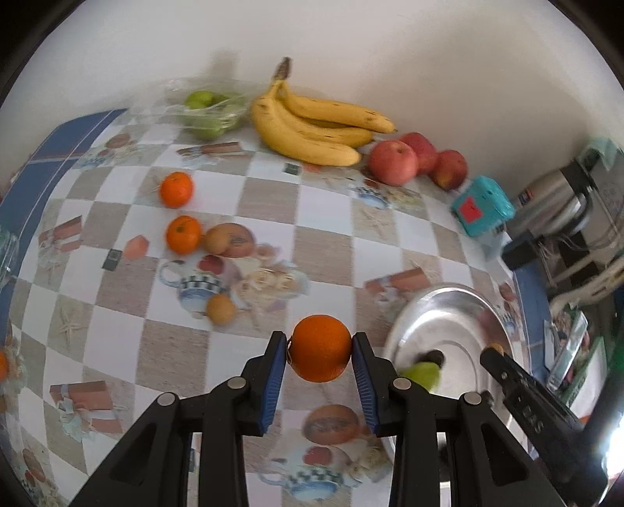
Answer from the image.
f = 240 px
1. Of the two, the spot at pixel (279, 154) and the orange at pixel (321, 348), which is closest to the camera?
The orange at pixel (321, 348)
2. How far does the orange at pixel (321, 348) sit from the spot at pixel (265, 220)?
17.4 cm
3. Which is nearer to us in this shot, the spot at pixel (320, 403) or the spot at pixel (371, 259)?
The spot at pixel (320, 403)
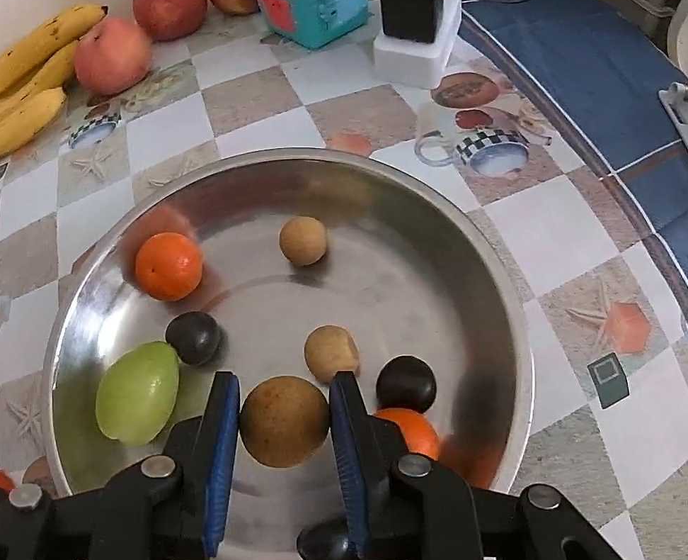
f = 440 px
4. Of the two, the brown round fruit at pixel (285, 421) and the spot at pixel (460, 454), which is closest to the camera?
The brown round fruit at pixel (285, 421)
5. How far does the spot at pixel (300, 473) sit from the spot at pixel (460, 454)?
7.3 cm
6. Which is nearer to us in this shot, the spot at pixel (300, 473) or the spot at pixel (18, 276)?
The spot at pixel (300, 473)
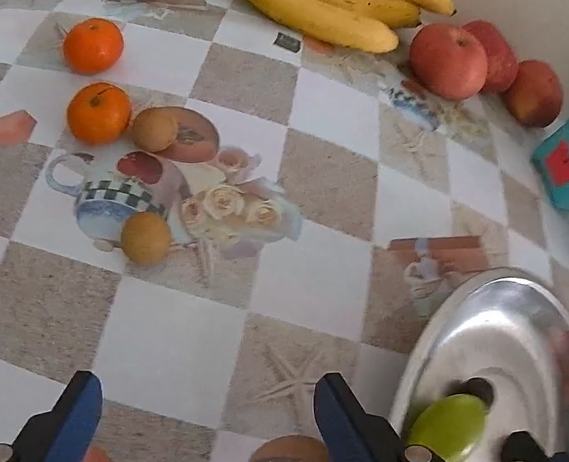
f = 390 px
7. Of the two, the spot at pixel (471, 237) and the spot at pixel (109, 127), which is closest to the camera?
The spot at pixel (109, 127)
8. How far does the spot at pixel (116, 384) sit from the spot at pixel (109, 127)?
13.4 cm
9. Which is nearer to us in this shot, the bowl at pixel (506, 310) or the spot at pixel (243, 246)?
The spot at pixel (243, 246)
